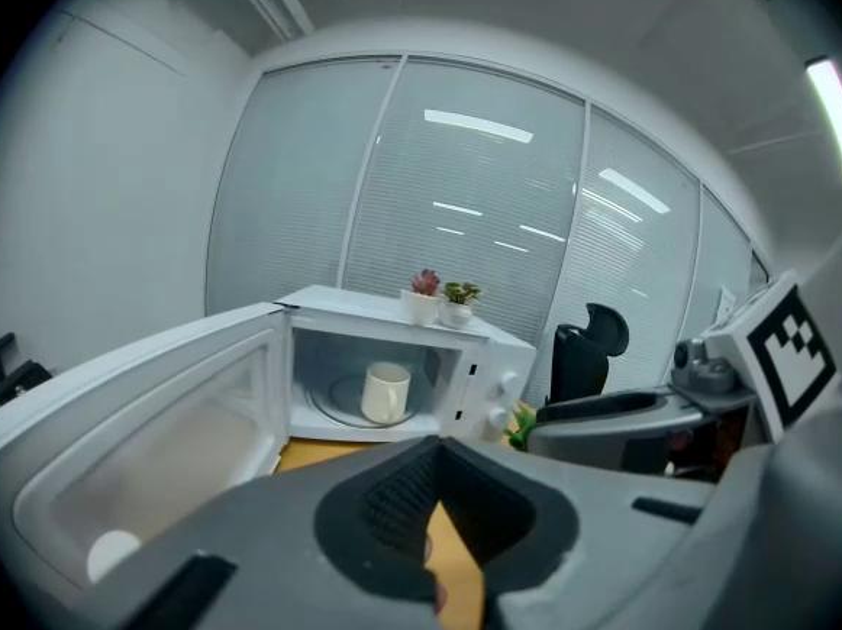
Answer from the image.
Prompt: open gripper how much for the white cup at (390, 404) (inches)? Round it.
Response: Roughly 3 in.

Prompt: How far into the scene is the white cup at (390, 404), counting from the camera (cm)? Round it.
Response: Looks like 37 cm.

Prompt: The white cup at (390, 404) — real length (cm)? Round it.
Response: It's about 11 cm long.

